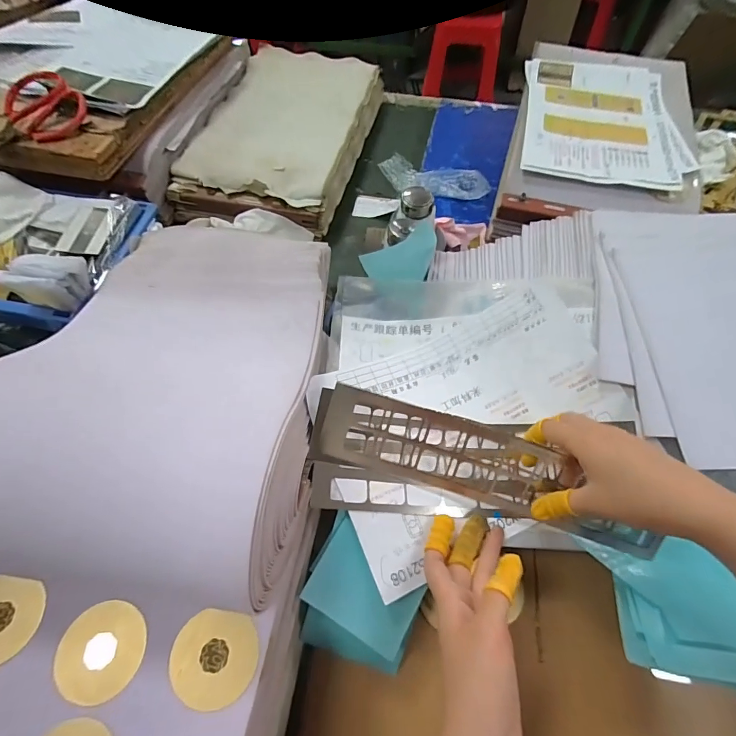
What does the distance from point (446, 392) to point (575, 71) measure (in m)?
0.645

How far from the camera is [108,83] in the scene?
636 mm

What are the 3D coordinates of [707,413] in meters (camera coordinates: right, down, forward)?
(0.418, 0.055, 0.500)

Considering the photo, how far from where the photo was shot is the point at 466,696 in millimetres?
245

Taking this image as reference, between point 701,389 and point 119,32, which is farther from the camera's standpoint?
point 119,32

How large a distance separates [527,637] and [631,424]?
0.736 ft

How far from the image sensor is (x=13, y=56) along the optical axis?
0.687 meters

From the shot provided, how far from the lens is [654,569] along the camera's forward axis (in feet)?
1.131

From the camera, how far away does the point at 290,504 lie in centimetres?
29.1

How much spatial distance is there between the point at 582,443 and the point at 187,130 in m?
0.734

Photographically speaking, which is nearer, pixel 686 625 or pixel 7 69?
pixel 686 625

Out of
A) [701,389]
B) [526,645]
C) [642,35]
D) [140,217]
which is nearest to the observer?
[526,645]

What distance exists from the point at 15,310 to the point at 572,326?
0.632 m

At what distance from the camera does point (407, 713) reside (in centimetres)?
34.5

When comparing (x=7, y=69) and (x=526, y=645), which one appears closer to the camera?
(x=526, y=645)

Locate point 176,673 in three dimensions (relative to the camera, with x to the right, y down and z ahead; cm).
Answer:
(-13.2, 21.0, 27.9)

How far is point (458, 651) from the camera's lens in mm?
257

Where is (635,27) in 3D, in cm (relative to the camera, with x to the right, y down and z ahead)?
(120.6, -153.8, 183.2)

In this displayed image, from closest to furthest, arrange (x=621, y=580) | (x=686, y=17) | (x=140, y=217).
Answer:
(x=621, y=580)
(x=140, y=217)
(x=686, y=17)

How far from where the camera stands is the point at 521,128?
63.0 cm

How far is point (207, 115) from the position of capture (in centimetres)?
70.5

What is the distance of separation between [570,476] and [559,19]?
2.460m

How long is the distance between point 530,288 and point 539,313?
0.028 meters
